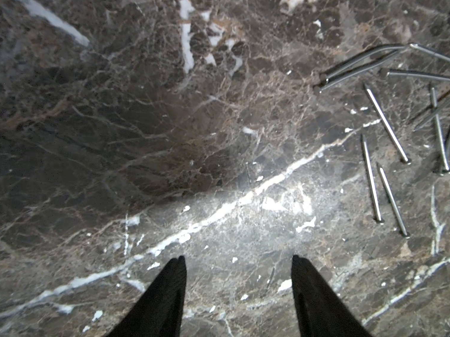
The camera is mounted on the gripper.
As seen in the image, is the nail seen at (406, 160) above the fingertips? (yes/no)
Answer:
Yes.
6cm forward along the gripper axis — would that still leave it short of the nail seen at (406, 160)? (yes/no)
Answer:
Yes.
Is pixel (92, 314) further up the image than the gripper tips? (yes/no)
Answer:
No.
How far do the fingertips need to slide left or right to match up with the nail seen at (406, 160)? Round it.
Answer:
With respect to the gripper tips, the lateral displacement of the nail seen at (406, 160) is 5in to the right.
